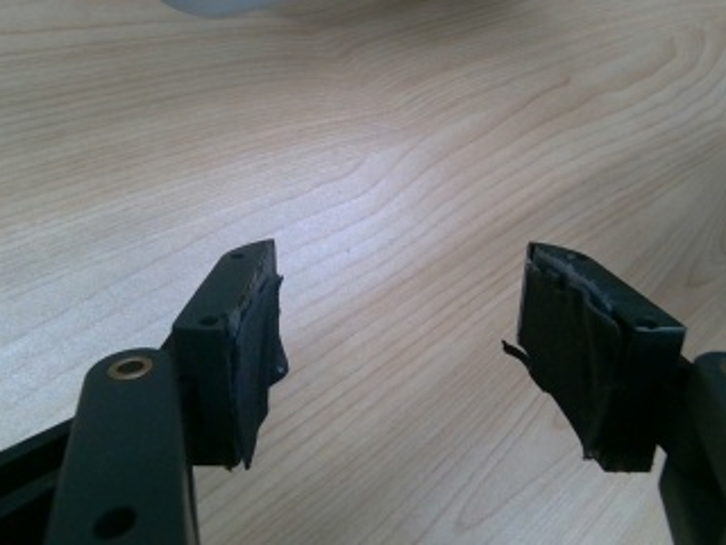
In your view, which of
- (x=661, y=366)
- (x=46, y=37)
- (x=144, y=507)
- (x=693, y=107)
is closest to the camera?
(x=144, y=507)

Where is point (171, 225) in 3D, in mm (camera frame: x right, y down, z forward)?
(-63, -15, 159)

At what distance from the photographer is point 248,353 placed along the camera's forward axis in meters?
0.080

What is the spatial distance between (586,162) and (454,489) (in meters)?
0.183

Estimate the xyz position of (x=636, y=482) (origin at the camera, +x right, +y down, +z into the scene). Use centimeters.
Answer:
(11.1, 8.5, 20.1)

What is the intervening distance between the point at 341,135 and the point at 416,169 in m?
0.035

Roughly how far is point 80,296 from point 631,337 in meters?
0.140

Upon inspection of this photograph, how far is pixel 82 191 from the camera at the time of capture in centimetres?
15.1

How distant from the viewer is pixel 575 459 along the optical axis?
0.631ft

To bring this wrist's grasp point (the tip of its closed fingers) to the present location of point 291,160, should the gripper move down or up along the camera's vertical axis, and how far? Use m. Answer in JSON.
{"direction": "up", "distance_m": 0.045}

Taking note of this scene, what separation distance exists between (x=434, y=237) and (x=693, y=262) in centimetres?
16.5

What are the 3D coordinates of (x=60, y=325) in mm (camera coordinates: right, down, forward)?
(-85, 15, 136)

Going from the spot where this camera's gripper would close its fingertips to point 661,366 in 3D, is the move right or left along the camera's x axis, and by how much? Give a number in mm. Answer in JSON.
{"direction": "right", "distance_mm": 35}

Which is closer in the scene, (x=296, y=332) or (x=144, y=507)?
(x=144, y=507)

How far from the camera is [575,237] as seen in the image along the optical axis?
0.777 feet

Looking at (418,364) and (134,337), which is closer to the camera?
(134,337)

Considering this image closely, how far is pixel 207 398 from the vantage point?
7.3 centimetres

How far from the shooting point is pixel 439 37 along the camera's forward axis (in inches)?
9.73

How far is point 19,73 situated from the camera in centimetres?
15.6

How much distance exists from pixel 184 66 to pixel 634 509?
24.4 cm

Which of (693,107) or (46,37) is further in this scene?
(693,107)

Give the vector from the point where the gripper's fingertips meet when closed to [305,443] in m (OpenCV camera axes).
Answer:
(-0.025, 0.051, 0.041)

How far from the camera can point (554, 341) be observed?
9.1 centimetres

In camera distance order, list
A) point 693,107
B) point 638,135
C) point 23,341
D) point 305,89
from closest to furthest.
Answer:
1. point 23,341
2. point 305,89
3. point 638,135
4. point 693,107

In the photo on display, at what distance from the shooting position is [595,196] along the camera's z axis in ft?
0.833

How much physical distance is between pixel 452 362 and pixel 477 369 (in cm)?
1.1

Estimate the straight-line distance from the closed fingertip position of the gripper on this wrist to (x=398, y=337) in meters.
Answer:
0.071
